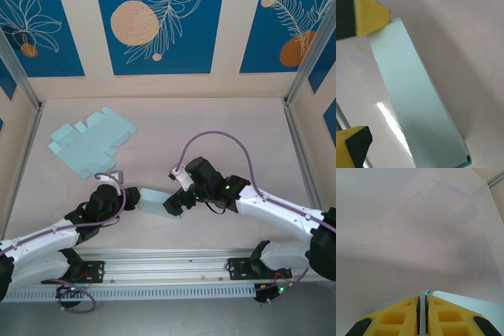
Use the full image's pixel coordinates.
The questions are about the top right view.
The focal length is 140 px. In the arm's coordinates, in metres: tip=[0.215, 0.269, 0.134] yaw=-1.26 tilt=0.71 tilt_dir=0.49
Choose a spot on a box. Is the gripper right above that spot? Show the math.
Box: pixel (414, 108)
Where the gripper would land: (441, 130)
Gap right in the image ≈ -0.023 m
Gap up in the image ≈ 0.018 m
Image right, in the arm's axes = (cos(yaw), sin(yaw)) = (cos(-1.26), sin(-1.26)) = (0.306, -0.952)
Image up, in the arm's axes = (-sin(yaw), cos(yaw)) = (0.952, 0.306)
Move = gap right × image right + gap up × image up = -0.023 × (0.306, -0.952) + 0.018 × (0.952, 0.306) = (0.010, 0.027) m
Goal = tip + move = (0.215, 0.269) + (0.010, 0.027) = (0.225, 0.296) m
Distance to move = √(0.010² + 0.027²) = 0.029 m
Lined up (within 0.02 m)? 0.029 ≥ 0.02, so no
